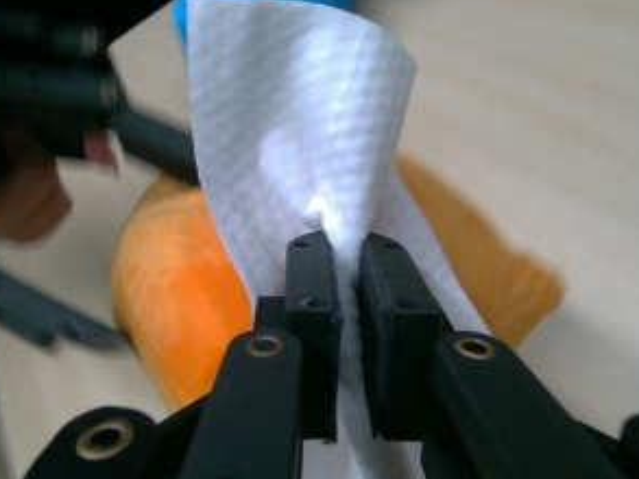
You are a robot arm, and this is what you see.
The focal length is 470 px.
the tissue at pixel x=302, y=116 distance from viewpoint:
110 millimetres
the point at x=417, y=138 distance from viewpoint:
256 millimetres
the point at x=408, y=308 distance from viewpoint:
78 millimetres
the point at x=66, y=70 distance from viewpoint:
143 millimetres
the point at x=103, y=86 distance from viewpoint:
145 millimetres
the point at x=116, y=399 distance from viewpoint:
219 millimetres
